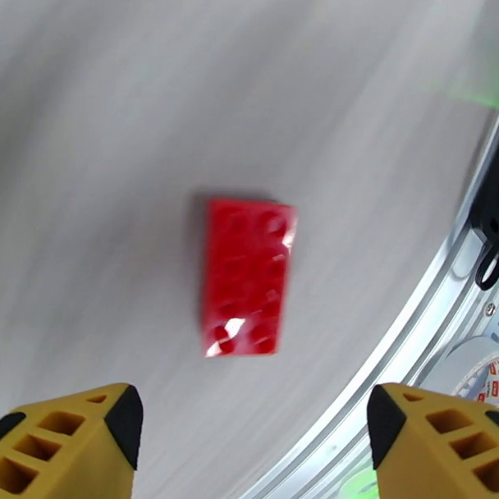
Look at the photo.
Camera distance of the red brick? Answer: 12.6 cm.
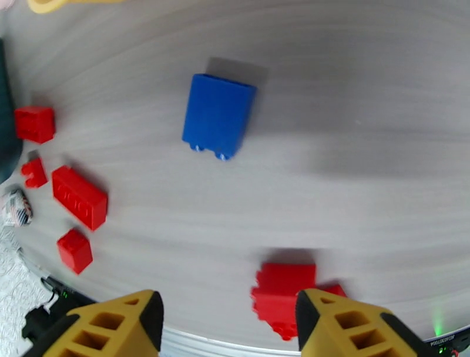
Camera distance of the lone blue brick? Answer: 12.1 cm.
